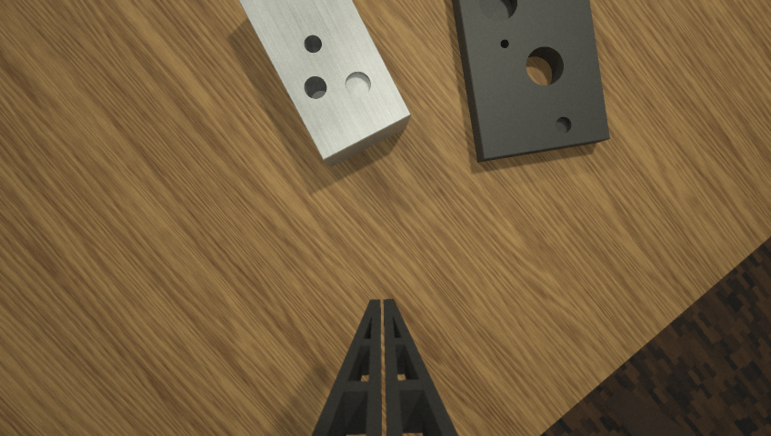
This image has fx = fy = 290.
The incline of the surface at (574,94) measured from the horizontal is 0°.
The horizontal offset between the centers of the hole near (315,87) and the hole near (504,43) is 12.1cm.
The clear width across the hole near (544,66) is 2.5cm.
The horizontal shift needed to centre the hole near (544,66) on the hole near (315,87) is 14.3cm.
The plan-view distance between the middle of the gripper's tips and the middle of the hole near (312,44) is 13.7cm.
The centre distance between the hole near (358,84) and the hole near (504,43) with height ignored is 9.8cm.
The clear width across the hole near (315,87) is 1.3cm.
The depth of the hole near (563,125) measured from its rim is 0.4cm.
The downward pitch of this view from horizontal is 87°.
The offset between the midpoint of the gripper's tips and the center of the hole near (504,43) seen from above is 16.4cm.
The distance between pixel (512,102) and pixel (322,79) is 11.8cm.
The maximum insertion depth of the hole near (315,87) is 2.0cm.
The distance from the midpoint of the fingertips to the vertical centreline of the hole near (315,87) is 11.3cm.
